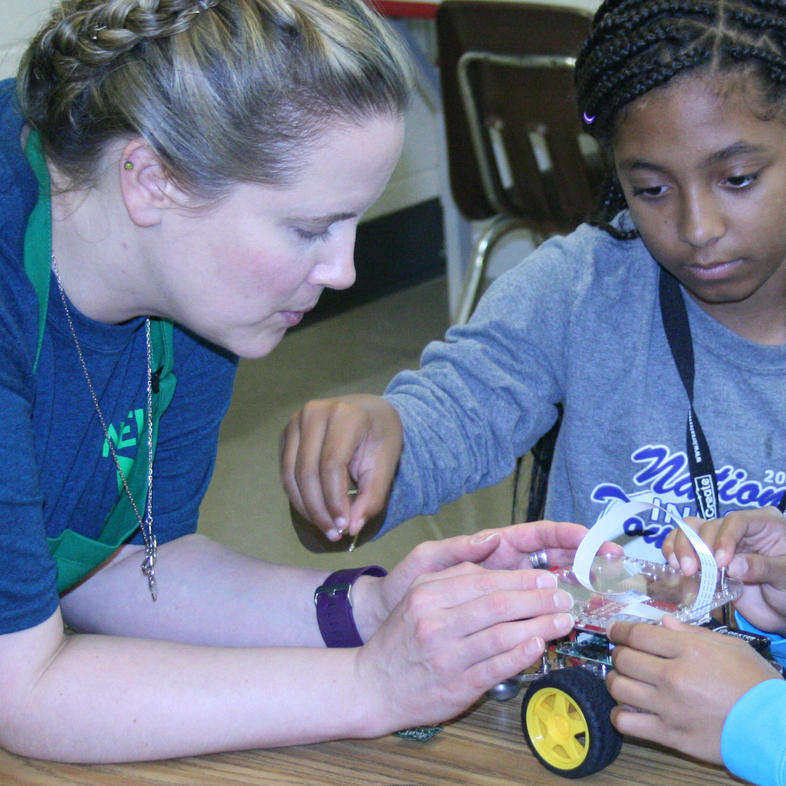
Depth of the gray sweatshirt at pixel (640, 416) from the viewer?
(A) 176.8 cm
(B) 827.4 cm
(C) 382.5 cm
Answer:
A
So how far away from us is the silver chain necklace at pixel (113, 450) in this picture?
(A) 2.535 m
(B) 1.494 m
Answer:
B
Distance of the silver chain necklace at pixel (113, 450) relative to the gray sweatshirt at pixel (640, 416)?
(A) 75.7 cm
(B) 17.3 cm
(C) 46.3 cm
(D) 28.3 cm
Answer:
C
